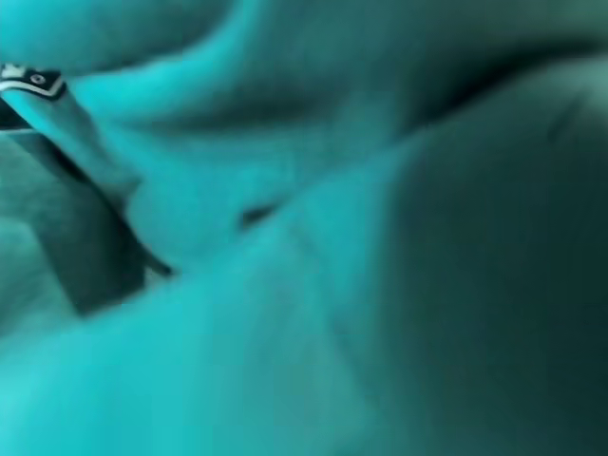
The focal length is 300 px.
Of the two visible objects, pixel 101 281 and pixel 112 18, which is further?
pixel 101 281

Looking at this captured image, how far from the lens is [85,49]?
62mm

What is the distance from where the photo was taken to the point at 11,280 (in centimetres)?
7.7

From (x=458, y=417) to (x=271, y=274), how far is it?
41mm

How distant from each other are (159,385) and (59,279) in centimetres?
5.3

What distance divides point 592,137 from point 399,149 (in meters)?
0.031

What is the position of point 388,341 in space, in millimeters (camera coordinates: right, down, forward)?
(14, 18, 55)

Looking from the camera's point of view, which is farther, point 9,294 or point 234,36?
point 9,294

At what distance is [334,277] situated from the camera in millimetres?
61

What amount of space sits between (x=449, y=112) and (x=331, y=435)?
62 millimetres

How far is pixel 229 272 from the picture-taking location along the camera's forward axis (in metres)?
0.063

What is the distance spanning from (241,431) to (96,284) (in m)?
0.066

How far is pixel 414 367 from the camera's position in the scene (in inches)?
2.03

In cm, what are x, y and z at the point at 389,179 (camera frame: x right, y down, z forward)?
(1.6, -1.4, 6.1)

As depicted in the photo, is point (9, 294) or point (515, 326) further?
point (9, 294)

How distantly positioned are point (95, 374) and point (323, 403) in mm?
38

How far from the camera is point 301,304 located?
0.060 meters

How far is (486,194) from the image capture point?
2.17 inches

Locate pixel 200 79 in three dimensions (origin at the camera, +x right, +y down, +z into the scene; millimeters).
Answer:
(-22, -33, 60)

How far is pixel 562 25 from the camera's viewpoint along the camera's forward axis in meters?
0.048

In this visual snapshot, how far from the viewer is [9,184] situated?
0.309 feet
